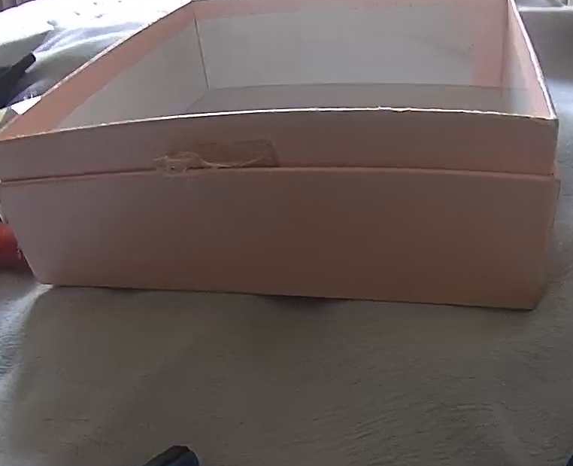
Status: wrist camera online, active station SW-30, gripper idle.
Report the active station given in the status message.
SW-30
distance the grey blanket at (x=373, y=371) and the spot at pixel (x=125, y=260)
101 mm
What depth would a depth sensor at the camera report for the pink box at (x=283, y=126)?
157 mm
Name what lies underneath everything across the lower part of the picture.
a pale, wrinkled cloth
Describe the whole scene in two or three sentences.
An open pink box with a pale interior sits on a light, wrinkled cloth. Its front has a strip of what looks like clear tape near the rim. Dark objects show at the upper left and bottom edges, and something red is partly visible at the left edge.
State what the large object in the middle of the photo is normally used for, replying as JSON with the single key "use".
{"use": "holding and storing things"}
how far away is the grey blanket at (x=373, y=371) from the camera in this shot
158 mm
